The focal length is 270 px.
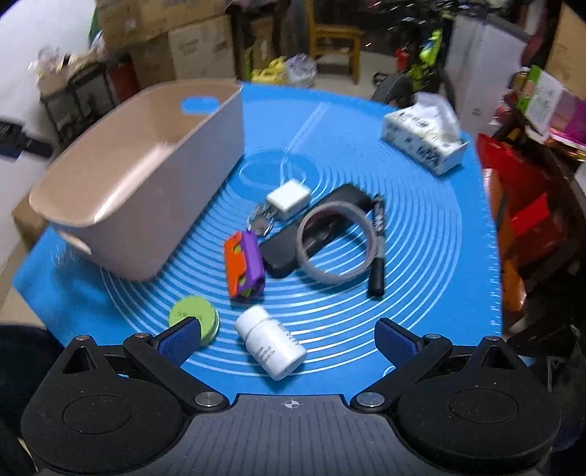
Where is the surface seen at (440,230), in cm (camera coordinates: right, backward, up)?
(19.9, -33.0, 3.8)

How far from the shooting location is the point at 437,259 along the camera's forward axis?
11.97 inches

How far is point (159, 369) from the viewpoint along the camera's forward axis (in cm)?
6.8

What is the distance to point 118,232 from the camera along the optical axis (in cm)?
21.3

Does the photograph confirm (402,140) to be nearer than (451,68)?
Yes

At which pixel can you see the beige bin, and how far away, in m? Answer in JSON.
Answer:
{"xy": [145, 182], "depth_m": 0.218}

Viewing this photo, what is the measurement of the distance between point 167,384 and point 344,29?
7.153ft

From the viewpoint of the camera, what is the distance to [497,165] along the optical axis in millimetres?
788

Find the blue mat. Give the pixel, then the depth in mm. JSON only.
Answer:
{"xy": [431, 226], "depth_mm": 332}

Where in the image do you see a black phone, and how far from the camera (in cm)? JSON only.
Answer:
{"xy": [277, 257], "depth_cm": 29.7}

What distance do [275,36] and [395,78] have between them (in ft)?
4.251

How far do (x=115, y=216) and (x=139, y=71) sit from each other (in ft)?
3.554

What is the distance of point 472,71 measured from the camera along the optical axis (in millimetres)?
910

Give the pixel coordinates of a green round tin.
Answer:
[193,314]

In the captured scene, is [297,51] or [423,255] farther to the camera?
[297,51]

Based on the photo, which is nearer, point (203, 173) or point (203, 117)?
point (203, 173)

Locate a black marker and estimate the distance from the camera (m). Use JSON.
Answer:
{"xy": [380, 256], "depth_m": 0.290}

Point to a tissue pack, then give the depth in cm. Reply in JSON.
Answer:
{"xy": [423, 140], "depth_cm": 37.6}

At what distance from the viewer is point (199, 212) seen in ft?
1.100

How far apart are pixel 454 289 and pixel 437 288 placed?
2.4cm

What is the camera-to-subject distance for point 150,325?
0.263m

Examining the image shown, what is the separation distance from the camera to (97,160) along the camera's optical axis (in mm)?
331

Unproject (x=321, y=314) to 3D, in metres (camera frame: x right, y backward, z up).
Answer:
(0.029, -0.270, -0.056)
